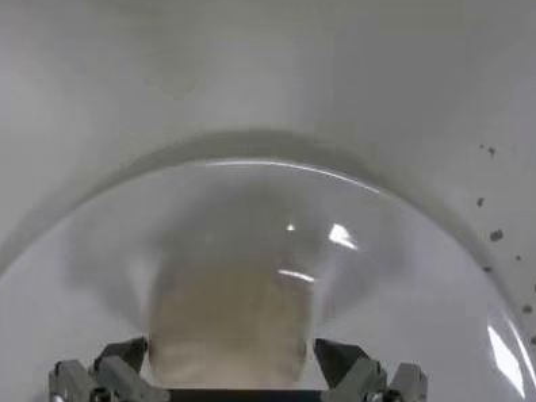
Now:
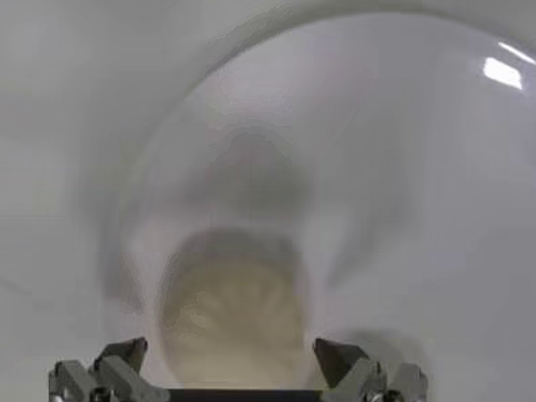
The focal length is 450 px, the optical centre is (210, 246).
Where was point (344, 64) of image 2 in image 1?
[209, 206]
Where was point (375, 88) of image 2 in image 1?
[245, 230]
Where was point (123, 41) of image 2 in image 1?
out of view
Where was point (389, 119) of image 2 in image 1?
[262, 261]
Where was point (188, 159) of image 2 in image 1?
[39, 309]
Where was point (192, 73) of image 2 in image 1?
[54, 209]
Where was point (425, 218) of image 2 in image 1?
[307, 365]
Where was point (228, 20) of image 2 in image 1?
[93, 153]
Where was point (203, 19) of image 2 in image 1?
[67, 152]
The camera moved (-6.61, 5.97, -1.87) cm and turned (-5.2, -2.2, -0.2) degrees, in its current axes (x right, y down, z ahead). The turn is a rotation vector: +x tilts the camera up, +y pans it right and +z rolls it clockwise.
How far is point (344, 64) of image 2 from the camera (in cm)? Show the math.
Match in image 1: (209, 206)
Lens distortion: small
With the camera's turn undone = (209, 206) rotated by (5.2, 2.2, 0.2) degrees = (227, 164)
Shift in x = 227 - 344 = -117 px
Pixels from centre = 227 - 210 = 17 px
Depth = (focal length * move right - pixels from centre * move ahead) / shift = (450 * (-6.61) - 17 * (-1.87)) / (-117) = (-2974.5 - (-31.79)) / (-117) = -2942.71 / (-117) = 25.2 cm
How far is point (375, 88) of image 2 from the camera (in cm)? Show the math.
Match in image 1: (245, 230)
Lens distortion: small
With the camera's turn undone = (245, 230) rotated by (5.2, 2.2, 0.2) degrees = (263, 189)
Shift in x = 263 - 375 = -112 px
Pixels from centre = 263 - 210 = 53 px
Depth = (focal length * move right - pixels from centre * move ahead) / shift = (450 * (-6.61) - 53 * (-1.87)) / (-112) = (-2974.5 - (-99.11)) / (-112) = -2875.39 / (-112) = 25.7 cm
